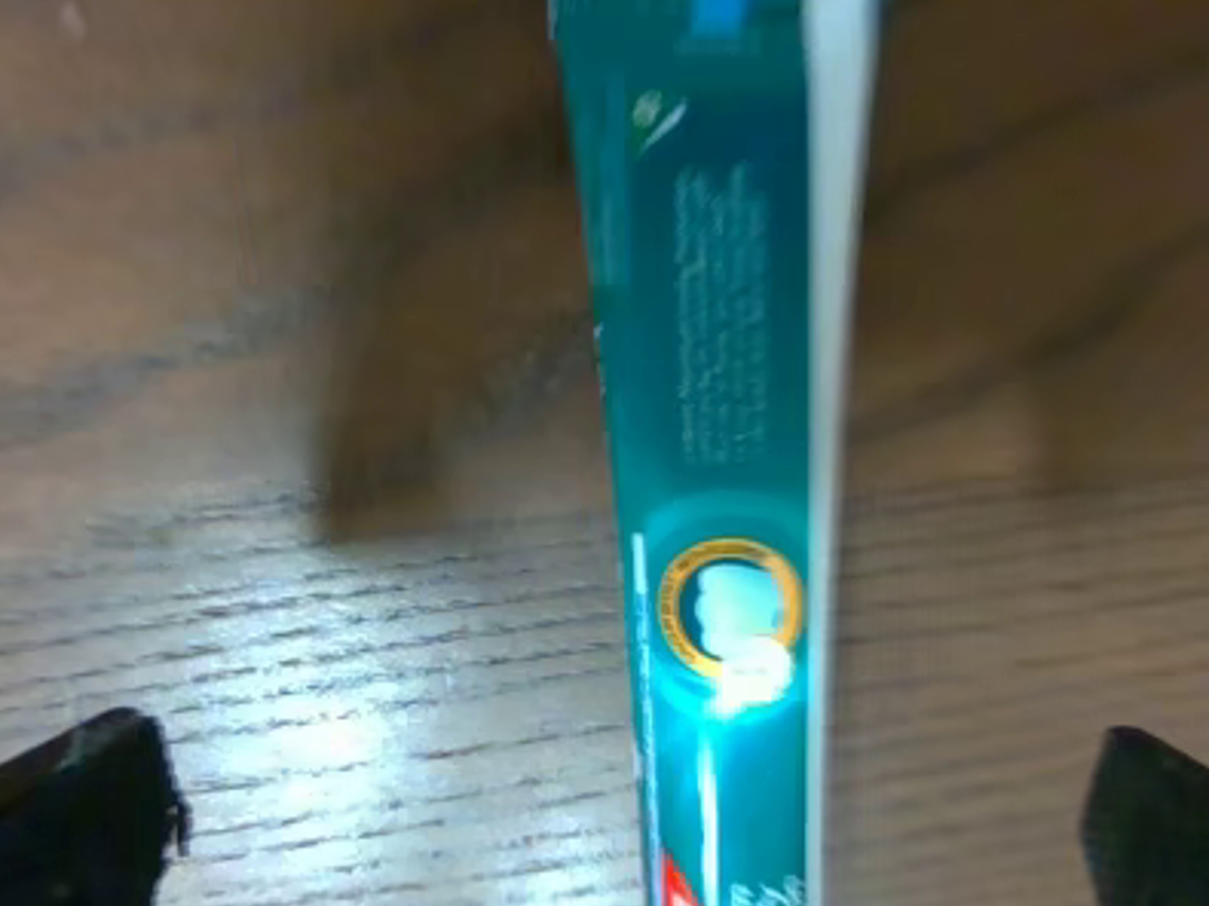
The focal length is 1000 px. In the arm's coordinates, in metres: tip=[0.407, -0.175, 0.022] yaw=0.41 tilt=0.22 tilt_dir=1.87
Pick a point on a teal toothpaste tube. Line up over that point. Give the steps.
Teal toothpaste tube: at (717, 29)
Spot straight below the gripper: (609, 665)
Offset right in the image ≈ 0.010 m
Offset up in the image ≈ 0.073 m
Image right, in the arm's axes = (cos(yaw), sin(yaw)) = (cos(0.41), sin(0.41)) = (0.917, 0.399)
Image up, in the arm's axes = (-sin(yaw), cos(yaw)) = (-0.399, 0.917)
Move = offset right × image right + offset up × image up = 0.010 × (0.917, 0.399) + 0.073 × (-0.399, 0.917) = (-0.020, 0.071) m
Target = tip + move = (0.407, -0.175) + (-0.020, 0.071) = (0.387, -0.104) m
Distance to move = √((-0.020)² + 0.071²) = 0.074 m
Lined up before the move (within 0.02 m)? 0.074 ≥ 0.02, so no
